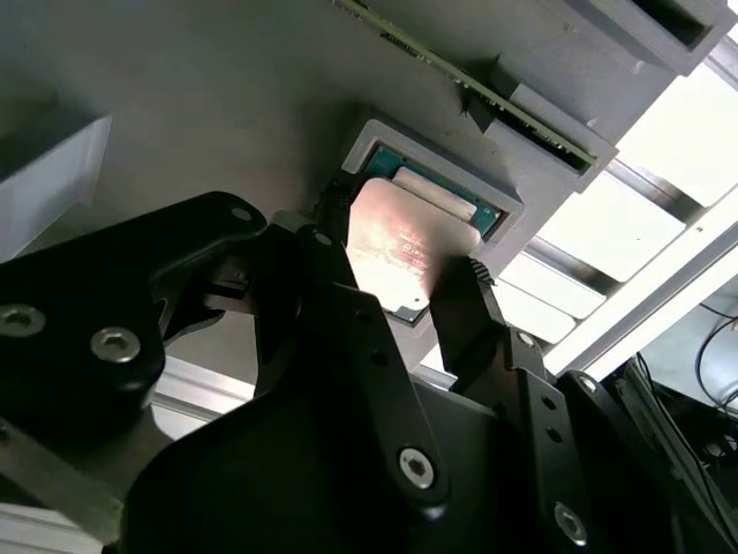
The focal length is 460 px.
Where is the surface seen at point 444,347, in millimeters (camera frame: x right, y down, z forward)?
(24, 23, 142)

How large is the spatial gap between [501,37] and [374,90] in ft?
0.12

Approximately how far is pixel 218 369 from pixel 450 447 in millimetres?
153

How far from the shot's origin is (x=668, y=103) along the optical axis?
0.467ft

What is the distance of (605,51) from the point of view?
0.13 meters

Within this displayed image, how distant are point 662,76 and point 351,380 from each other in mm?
130

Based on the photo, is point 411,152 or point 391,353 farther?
point 411,152

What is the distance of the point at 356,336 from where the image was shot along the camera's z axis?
0.267 ft

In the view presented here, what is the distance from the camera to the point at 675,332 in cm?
116.3

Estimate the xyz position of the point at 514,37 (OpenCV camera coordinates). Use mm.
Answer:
(41, -66, 126)

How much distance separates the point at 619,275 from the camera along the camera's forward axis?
18.3 cm

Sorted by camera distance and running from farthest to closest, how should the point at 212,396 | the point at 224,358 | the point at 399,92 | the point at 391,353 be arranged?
the point at 212,396
the point at 224,358
the point at 399,92
the point at 391,353

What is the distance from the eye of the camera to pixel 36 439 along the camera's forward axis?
5.6 centimetres

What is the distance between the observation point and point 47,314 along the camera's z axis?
2.51 inches

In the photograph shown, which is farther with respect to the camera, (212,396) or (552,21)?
(212,396)

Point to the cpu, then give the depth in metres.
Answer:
(398,242), 0.146 metres

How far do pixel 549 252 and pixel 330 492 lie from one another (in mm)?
143

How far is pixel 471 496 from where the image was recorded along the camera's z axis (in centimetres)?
6.9
